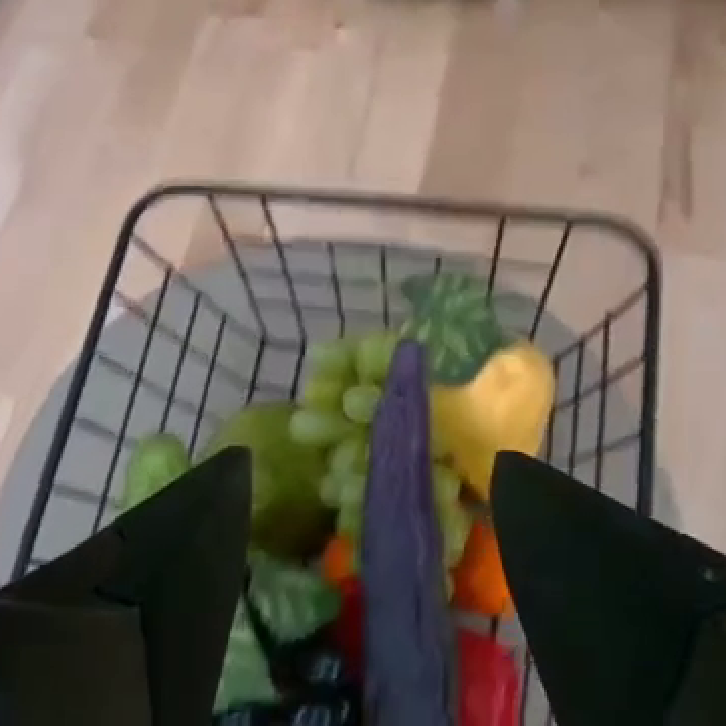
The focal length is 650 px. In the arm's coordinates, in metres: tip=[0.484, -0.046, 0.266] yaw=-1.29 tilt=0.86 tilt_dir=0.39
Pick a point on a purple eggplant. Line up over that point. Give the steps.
Purple eggplant: pixel (410, 674)
Where the gripper would land: (396, 621)
Error right in the image ≈ 0.004 m
Error up in the image ≈ -0.018 m
Image right, in the arm's axes = (cos(yaw), sin(yaw)) = (cos(-1.29), sin(-1.29)) = (0.277, -0.961)
Image up, in the arm's axes = (-sin(yaw), cos(yaw)) = (0.961, 0.277)
Move = error right × image right + error up × image up = 0.004 × (0.277, -0.961) + (-0.018) × (0.961, 0.277) = (-0.016, -0.009) m
New position = tip + move = (0.484, -0.046) + (-0.016, -0.009) = (0.468, -0.055) m
Distance to move = √((-0.016)² + (-0.009)²) = 0.018 m
Already lined up (within 0.02 m)? 0.018 < 0.02, so yes
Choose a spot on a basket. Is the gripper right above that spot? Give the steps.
Basket: pixel (202, 325)
Where the gripper would land: (396, 621)
Error right in the image ≈ -0.118 m
Error up in the image ≈ 0.200 m
Image right, in the arm's axes = (cos(yaw), sin(yaw)) = (cos(-1.29), sin(-1.29)) = (0.277, -0.961)
Image up, in the arm's axes = (-sin(yaw), cos(yaw)) = (0.961, 0.277)
Move = error right × image right + error up × image up = -0.118 × (0.277, -0.961) + 0.200 × (0.961, 0.277) = (0.160, 0.169) m
New position = tip + move = (0.484, -0.046) + (0.160, 0.169) = (0.644, 0.123) m
Distance to move = √(0.160² + 0.169²) = 0.233 m
Lined up (within 0.02 m)? 0.233 ≥ 0.02, so no
